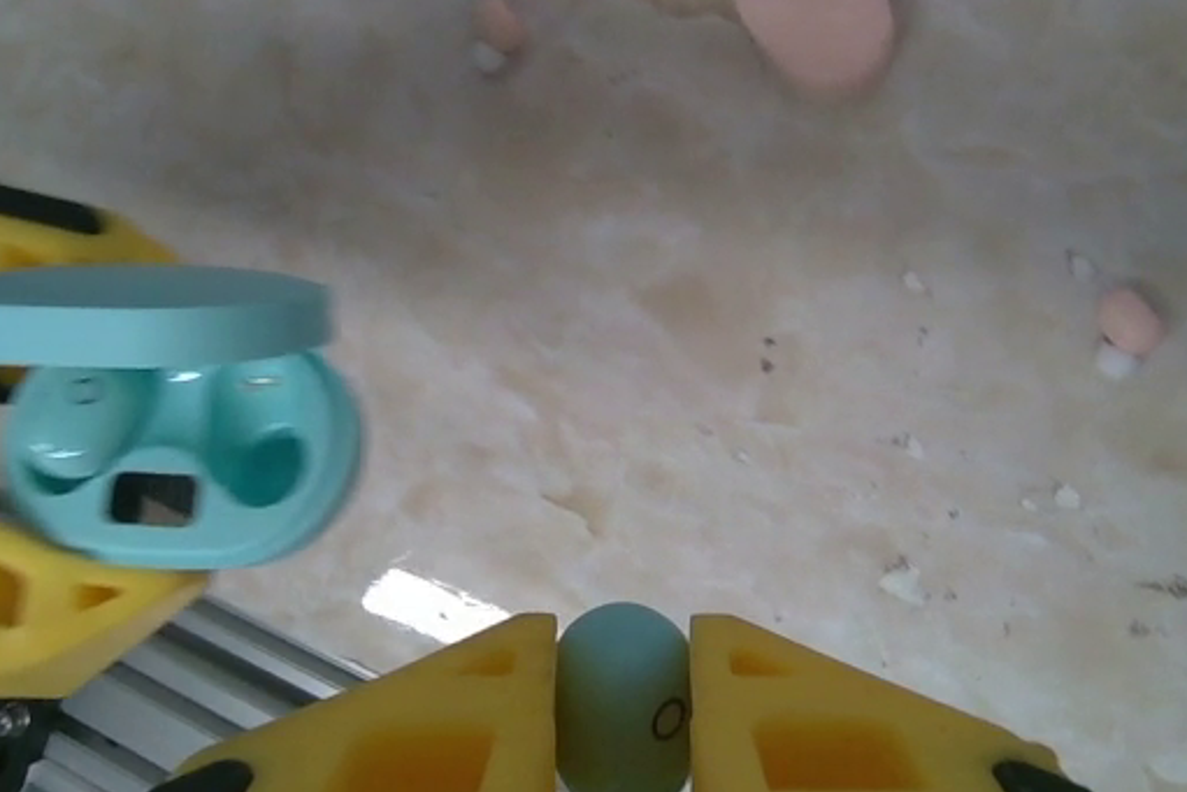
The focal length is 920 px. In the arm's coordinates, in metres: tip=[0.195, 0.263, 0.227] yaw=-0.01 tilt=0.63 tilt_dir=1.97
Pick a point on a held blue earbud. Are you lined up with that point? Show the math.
Held blue earbud: at (621, 742)
Where the gripper would land if lowered straight down: (626, 663)
Gap right in the picture: about 0.002 m
Gap up in the picture: about -0.004 m
Picture right, in the arm's axes = (cos(yaw), sin(yaw)) = (cos(-0.01), sin(-0.01)) = (1.000, -0.010)
Picture up, in the arm's axes = (-sin(yaw), cos(yaw)) = (0.010, 1.000)
Move = gap right * picture right + gap up * picture up = 0.002 * (1.000, -0.010) + (-0.004) * (0.010, 1.000) = (0.002, -0.004) m
New position = tip + move = (0.195, 0.263) + (0.002, -0.004) = (0.197, 0.259) m
Distance to move = sqrt(0.002^2 + (-0.004)^2) = 0.004 m
Lined up (within 0.02 m)? 0.004 < 0.02, so yes
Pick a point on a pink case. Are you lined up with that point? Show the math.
Pink case: at (816, 5)
Where the gripper would land if lowered straight down: (626, 663)
Gap right in the picture: about 0.010 m
Gap up in the picture: about 0.160 m
Picture right, in the arm's axes = (cos(yaw), sin(yaw)) = (cos(-0.01), sin(-0.01)) = (1.000, -0.010)
Picture up, in the arm's axes = (-sin(yaw), cos(yaw)) = (0.010, 1.000)
Move = gap right * picture right + gap up * picture up = 0.010 * (1.000, -0.010) + 0.160 * (0.010, 1.000) = (0.012, 0.160) m
New position = tip + move = (0.195, 0.263) + (0.012, 0.160) = (0.207, 0.423) m
Distance to move = sqrt(0.012^2 + 0.160^2) = 0.160 m
Lined up (within 0.02 m)? 0.160 >= 0.02, so no
